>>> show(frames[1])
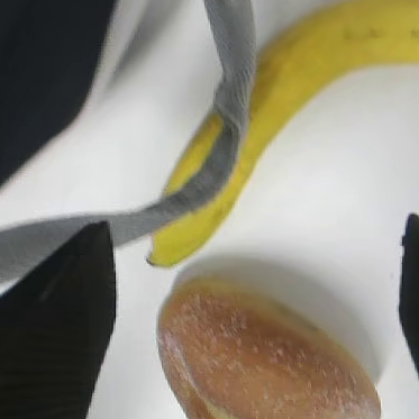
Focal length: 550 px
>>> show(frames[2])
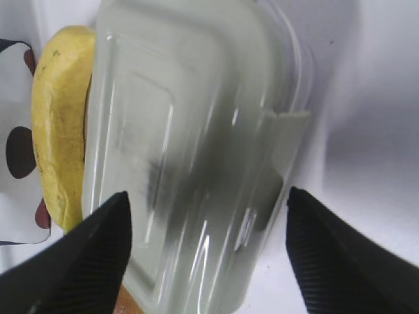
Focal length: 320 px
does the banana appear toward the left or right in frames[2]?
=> left
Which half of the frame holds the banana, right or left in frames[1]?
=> right
